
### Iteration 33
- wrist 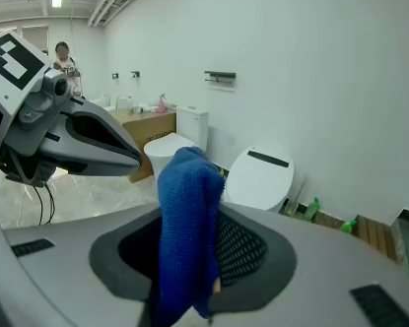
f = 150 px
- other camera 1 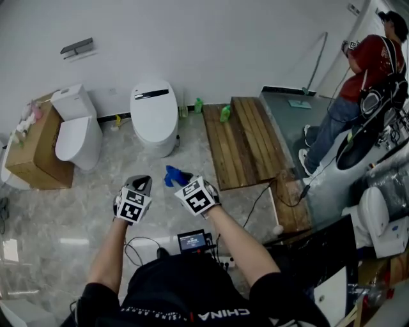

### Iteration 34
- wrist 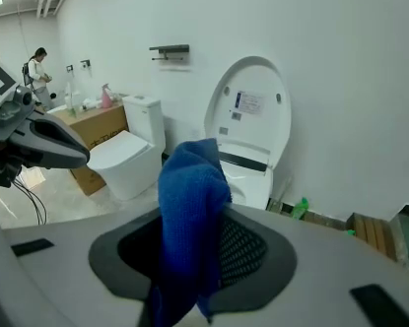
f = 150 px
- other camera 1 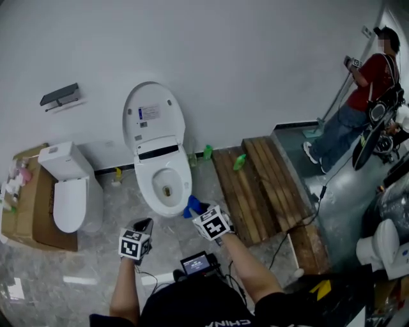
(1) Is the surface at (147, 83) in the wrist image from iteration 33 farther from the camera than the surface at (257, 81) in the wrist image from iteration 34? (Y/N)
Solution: Y.
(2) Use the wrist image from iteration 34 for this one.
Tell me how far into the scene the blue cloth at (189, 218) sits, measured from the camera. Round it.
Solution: 8 cm.
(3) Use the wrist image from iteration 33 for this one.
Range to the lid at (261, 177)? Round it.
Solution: 95 cm.
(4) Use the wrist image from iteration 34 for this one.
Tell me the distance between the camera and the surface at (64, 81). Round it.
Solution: 249 cm.
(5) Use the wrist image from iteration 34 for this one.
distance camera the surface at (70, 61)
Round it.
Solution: 190 cm.
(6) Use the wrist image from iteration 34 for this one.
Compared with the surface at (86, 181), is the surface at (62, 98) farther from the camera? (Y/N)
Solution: Y.
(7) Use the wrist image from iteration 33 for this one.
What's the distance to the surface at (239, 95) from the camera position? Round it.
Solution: 124 cm.
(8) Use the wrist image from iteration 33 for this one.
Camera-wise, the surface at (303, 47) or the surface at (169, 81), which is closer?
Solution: The surface at (303, 47).
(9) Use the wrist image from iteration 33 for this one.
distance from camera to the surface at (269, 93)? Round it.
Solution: 107 cm.
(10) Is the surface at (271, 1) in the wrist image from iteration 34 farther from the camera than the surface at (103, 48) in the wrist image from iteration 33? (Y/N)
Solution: N.
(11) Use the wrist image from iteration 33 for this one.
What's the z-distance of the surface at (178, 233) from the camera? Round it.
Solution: 8 cm.
